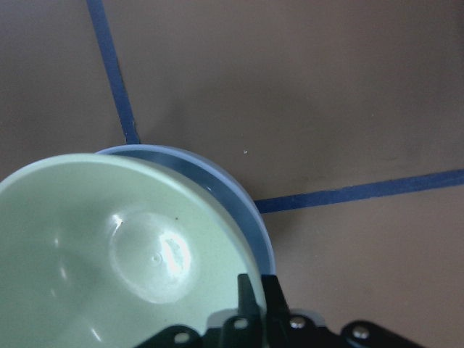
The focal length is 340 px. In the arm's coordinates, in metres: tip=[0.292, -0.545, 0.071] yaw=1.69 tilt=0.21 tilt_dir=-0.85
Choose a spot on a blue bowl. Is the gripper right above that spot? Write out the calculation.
Blue bowl: pixel (187, 163)
Where the gripper would land: (269, 237)
Error right in the picture ≈ -0.051 m
Error up in the picture ≈ 0.054 m
Picture right, in the arm's axes = (cos(yaw), sin(yaw)) = (cos(1.69), sin(1.69)) = (-0.119, 0.993)
Picture up, in the arm's axes = (-sin(yaw), cos(yaw)) = (-0.993, -0.119)
Move = error right × picture right + error up × picture up = -0.051 × (-0.119, 0.993) + 0.054 × (-0.993, -0.119) = (-0.048, -0.057) m
Goal = tip + move = (0.292, -0.545) + (-0.048, -0.057) = (0.244, -0.602) m
Distance to move = √((-0.048)² + (-0.057)²) = 0.075 m
Lined up (within 0.02 m)? 0.075 ≥ 0.02, so no
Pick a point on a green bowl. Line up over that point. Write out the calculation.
Green bowl: pixel (119, 251)
Where the gripper would land: (269, 237)
Error right in the picture ≈ -0.085 m
Error up in the picture ≈ 0.005 m, ignoring height (the point only appears below the landing spot because of the viewpoint)
Picture right, in the arm's axes = (cos(yaw), sin(yaw)) = (cos(1.69), sin(1.69)) = (-0.119, 0.993)
Picture up, in the arm's axes = (-sin(yaw), cos(yaw)) = (-0.993, -0.119)
Move = error right × picture right + error up × picture up = -0.085 × (-0.119, 0.993) + 0.005 × (-0.993, -0.119) = (0.005, -0.085) m
Goal = tip + move = (0.292, -0.545) + (0.005, -0.085) = (0.297, -0.630) m
Distance to move = √(0.005² + (-0.085)²) = 0.085 m
Already lined up (within 0.02 m)? 0.085 ≥ 0.02, so no
